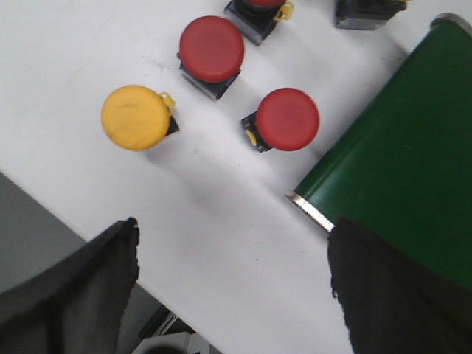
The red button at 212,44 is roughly 37 millimeters across.
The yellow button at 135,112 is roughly 38 millimeters across.
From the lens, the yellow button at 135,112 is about 207 millimeters away.
